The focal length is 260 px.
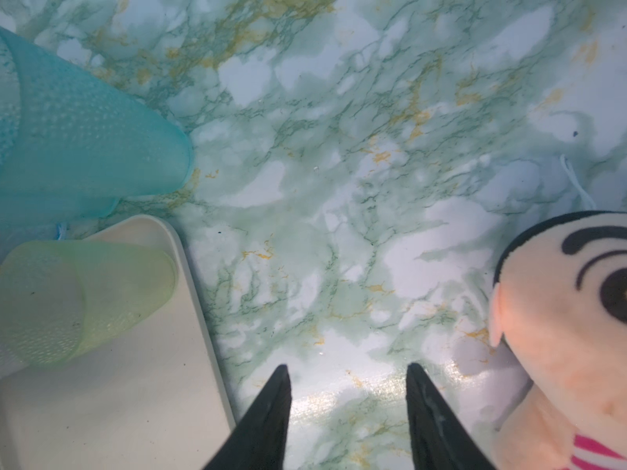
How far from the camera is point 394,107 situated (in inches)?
7.48

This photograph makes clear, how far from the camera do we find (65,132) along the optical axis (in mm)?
151

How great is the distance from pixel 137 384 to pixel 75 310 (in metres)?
0.13

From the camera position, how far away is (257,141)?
22.7 centimetres

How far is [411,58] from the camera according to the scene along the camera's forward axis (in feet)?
0.61

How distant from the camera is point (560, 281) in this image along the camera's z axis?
0.10m

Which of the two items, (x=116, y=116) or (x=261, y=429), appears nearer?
(x=261, y=429)

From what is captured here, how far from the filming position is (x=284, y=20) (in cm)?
21.4

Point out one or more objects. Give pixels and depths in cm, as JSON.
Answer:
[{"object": "tray", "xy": [113, 406], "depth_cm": 28.3}]

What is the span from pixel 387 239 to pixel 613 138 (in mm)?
160

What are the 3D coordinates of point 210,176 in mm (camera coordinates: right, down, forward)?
(-88, -49, 242)

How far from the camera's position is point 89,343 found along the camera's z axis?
184 mm

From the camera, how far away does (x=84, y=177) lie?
174 mm

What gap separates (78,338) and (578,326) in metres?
0.26

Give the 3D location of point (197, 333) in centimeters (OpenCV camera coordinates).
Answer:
(-10.0, 8.1, 25.0)

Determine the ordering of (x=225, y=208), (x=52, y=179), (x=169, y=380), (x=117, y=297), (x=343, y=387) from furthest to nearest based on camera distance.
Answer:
(x=169, y=380)
(x=225, y=208)
(x=343, y=387)
(x=117, y=297)
(x=52, y=179)

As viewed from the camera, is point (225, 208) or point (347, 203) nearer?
point (347, 203)

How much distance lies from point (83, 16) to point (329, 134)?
0.888 ft
